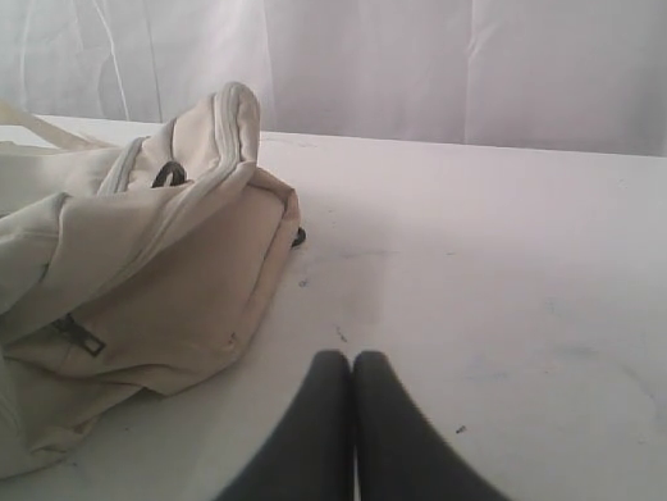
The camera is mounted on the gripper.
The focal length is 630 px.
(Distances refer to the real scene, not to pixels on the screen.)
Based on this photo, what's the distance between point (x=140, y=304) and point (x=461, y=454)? roughly 7.9 inches
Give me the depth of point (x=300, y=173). roughly 26.8 inches
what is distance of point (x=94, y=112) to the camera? roughly 37.5 inches
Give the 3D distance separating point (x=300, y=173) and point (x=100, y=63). roughly 16.2 inches
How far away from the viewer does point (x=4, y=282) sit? roughly 11.0 inches
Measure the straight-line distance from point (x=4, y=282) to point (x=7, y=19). roughly 30.9 inches
